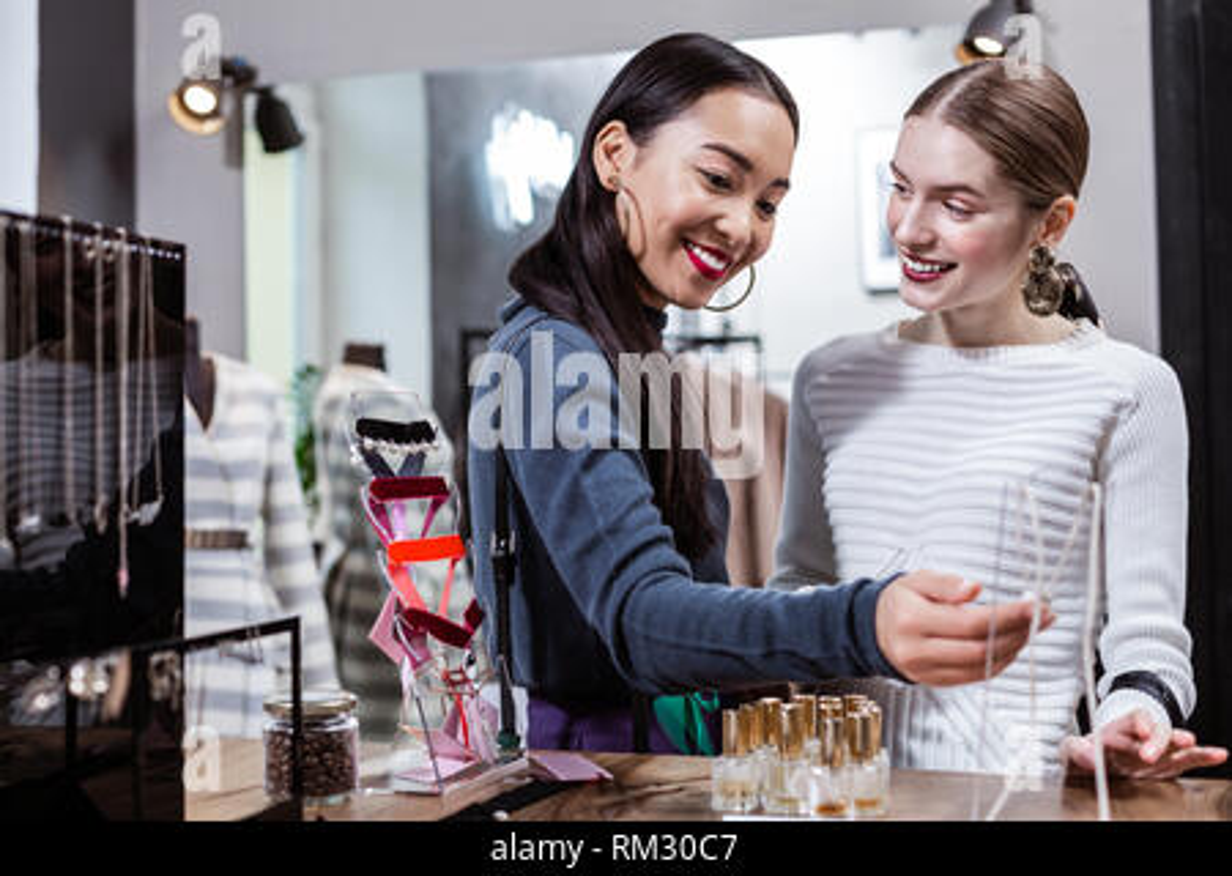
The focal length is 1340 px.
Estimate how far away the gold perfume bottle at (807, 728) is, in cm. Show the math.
Edge pixels: (803, 693), (806, 761)
Real size: about 5.6 cm
Size in the image = sqrt((806 - 803)^2 + (761 - 693)^2) = 68 px
Distance = focal length * real size / size in the image = 1340 * 5.6 / 68 = 110.4 cm
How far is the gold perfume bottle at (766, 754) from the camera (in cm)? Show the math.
Edge pixels: (768, 697), (768, 813)
Real size: about 9.6 cm
Size in the image = 813 - 697 = 116 px
Distance = focal length * real size / size in the image = 1340 * 9.6 / 116 = 110.9 cm
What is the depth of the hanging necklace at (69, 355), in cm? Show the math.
Edge pixels: (67, 231), (71, 514)
Real size: about 21.7 cm
Size in the image = sqrt((71 - 67)^2 + (514 - 231)^2) = 283 px
Distance = focal length * real size / size in the image = 1340 * 21.7 / 283 = 102.7 cm
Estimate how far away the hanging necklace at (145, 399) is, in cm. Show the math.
Edge pixels: (146, 243), (146, 525)
Real size: about 22.7 cm
Size in the image = 525 - 243 = 282 px
Distance = focal length * real size / size in the image = 1340 * 22.7 / 282 = 107.9 cm
